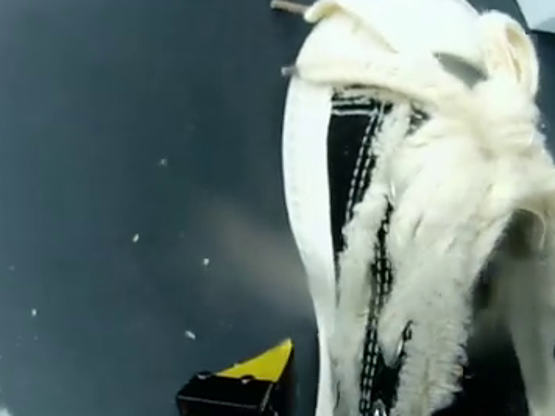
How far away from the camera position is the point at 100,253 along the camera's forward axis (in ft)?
0.40

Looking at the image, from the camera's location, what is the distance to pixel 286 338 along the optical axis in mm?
132

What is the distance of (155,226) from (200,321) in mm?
42

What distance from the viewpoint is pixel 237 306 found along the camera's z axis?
5.11 inches

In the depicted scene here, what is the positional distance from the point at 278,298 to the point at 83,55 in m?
0.14

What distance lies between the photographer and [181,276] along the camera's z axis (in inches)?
4.98

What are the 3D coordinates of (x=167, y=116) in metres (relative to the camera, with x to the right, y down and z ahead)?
(-0.045, -0.037, 0.125)

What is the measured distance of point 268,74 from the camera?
0.429 feet

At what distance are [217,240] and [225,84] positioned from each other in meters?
0.06

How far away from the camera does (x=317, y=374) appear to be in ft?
0.44

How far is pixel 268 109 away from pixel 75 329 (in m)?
0.13

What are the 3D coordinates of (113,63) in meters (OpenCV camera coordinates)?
(-0.073, -0.062, 0.121)

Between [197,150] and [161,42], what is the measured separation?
5.2 centimetres

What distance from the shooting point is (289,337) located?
13.3 centimetres

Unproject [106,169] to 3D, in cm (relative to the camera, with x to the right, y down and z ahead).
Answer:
(-7.0, -1.6, 12.2)

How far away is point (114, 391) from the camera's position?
12.1cm

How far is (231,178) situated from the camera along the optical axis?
0.13m

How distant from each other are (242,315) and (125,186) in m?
0.07
